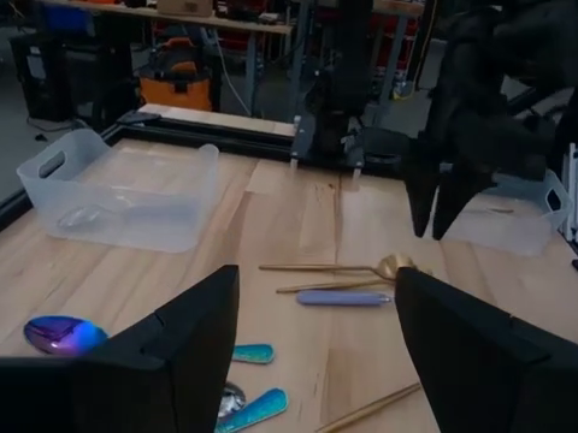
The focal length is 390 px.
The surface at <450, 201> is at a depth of 39 cm.
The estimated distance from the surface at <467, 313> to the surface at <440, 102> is 32 cm.
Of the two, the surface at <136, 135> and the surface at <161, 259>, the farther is the surface at <136, 135>.
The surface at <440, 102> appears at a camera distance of 35 cm.
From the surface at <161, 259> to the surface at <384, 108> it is 330 cm.
